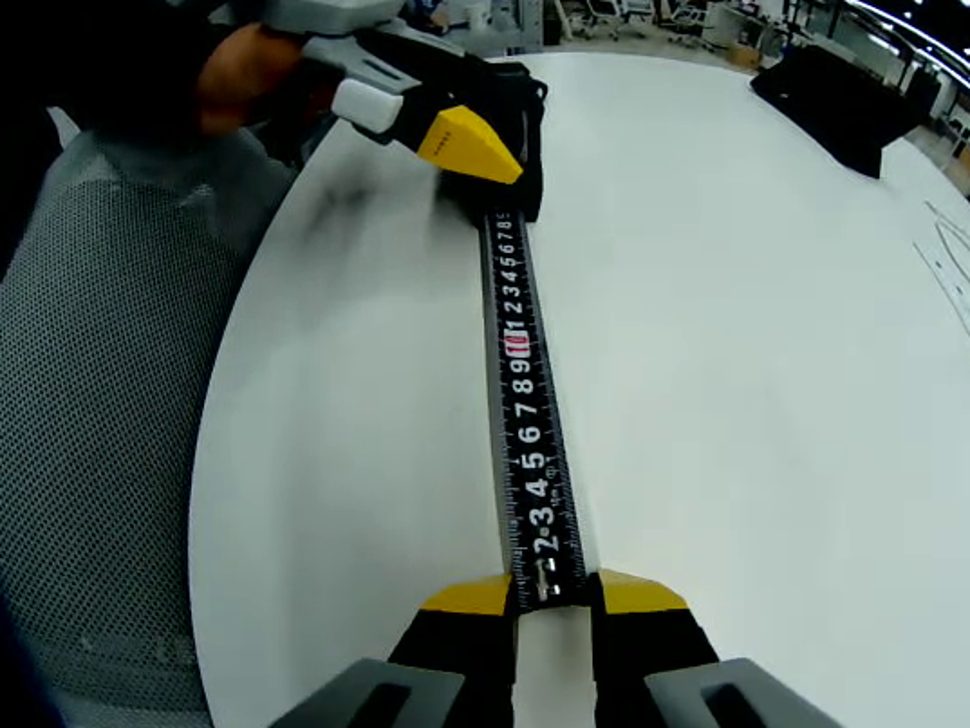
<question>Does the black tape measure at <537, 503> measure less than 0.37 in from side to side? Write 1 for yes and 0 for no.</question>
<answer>0</answer>
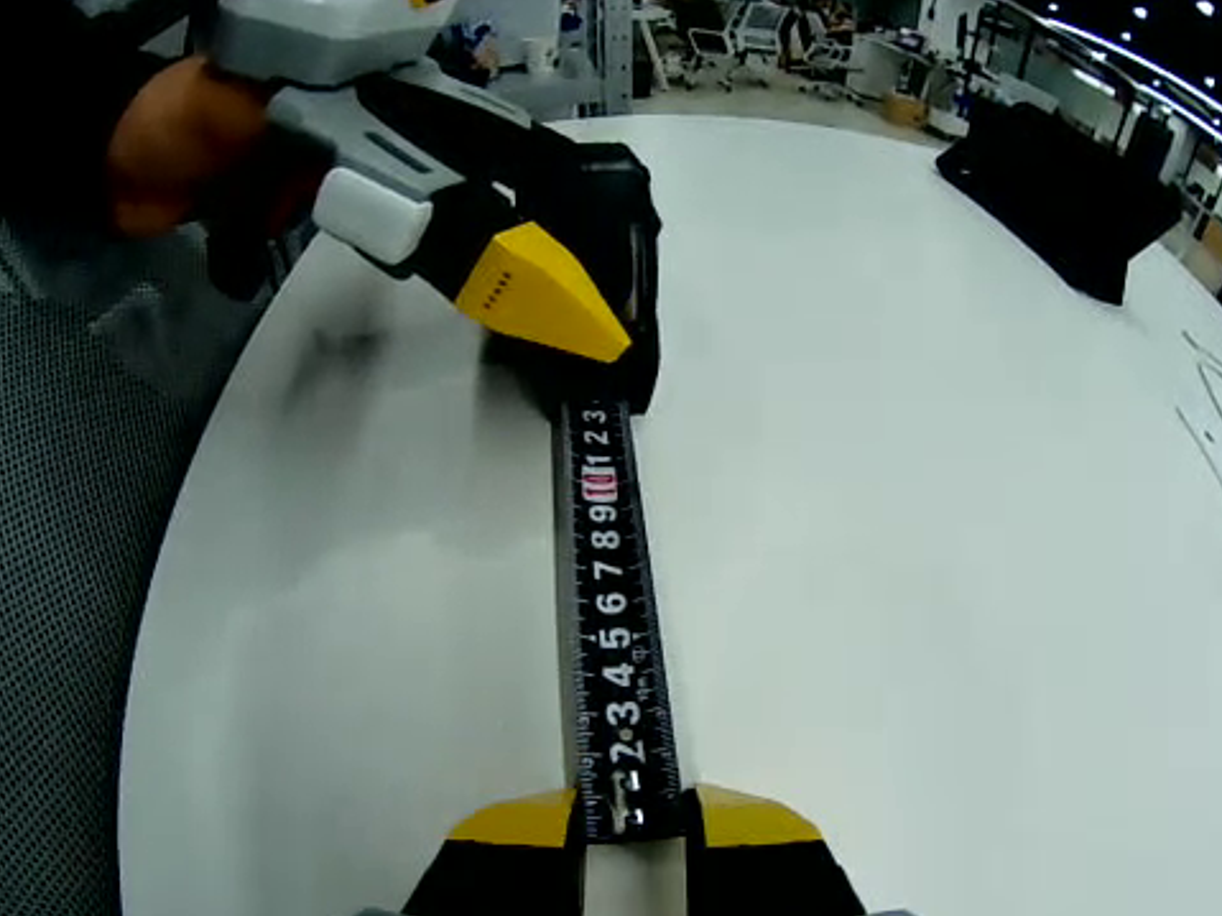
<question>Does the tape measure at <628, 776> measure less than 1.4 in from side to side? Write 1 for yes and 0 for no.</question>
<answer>1</answer>
